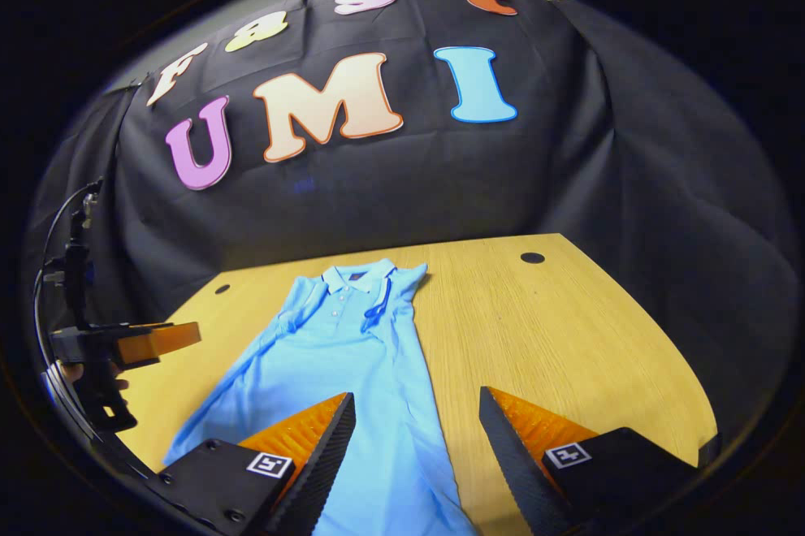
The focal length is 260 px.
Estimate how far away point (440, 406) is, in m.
0.271
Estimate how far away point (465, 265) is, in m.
0.550
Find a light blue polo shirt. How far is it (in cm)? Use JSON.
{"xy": [336, 345], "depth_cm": 38.2}
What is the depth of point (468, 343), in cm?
35.6
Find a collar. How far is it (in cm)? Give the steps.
Location: (376, 270)
Edges: (326, 282), (388, 273)
Apparent span = √((388 - 326)² + (282 - 273)²) = 63 px
Actual span ≈ 14.0 cm
Distance from the camera = focal length × actual span / apparent span = 260 × 14.0 / 63 = 57.8 cm
